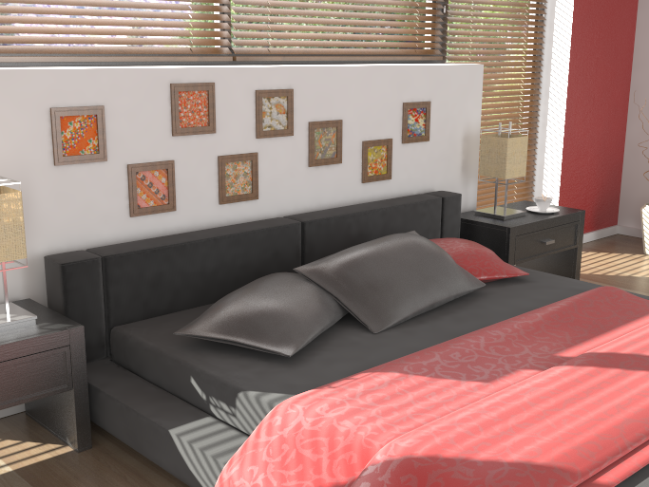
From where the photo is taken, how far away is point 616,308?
316 centimetres

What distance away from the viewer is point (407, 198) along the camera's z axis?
4073mm

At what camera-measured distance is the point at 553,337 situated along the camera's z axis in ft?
9.30

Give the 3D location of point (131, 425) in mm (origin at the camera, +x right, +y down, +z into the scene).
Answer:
(-598, 566, 2618)

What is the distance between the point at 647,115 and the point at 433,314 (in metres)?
3.34

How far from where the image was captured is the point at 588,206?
18.7 ft

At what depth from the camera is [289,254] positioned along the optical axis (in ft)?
11.6

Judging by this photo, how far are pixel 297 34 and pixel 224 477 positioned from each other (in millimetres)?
2384

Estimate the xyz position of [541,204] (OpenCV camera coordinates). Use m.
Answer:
(1.17, -0.21, 4.54)

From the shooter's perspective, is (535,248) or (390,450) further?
(535,248)

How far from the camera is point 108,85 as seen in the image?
307cm

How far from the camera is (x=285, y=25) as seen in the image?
3.93 metres

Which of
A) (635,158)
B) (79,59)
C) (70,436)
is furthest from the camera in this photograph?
(635,158)

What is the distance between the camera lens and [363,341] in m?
2.87

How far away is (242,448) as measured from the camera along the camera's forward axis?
7.41 ft

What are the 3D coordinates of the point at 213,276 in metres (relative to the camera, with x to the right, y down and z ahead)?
(-0.43, 0.13, 3.30)

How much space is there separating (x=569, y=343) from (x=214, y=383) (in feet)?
3.86

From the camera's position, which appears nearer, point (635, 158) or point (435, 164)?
point (435, 164)

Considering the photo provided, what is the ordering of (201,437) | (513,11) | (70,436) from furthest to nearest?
(513,11)
(70,436)
(201,437)

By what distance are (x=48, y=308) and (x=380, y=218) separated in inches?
61.5

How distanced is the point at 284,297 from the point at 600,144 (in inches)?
138

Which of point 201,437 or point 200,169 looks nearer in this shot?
point 201,437

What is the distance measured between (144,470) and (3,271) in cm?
77
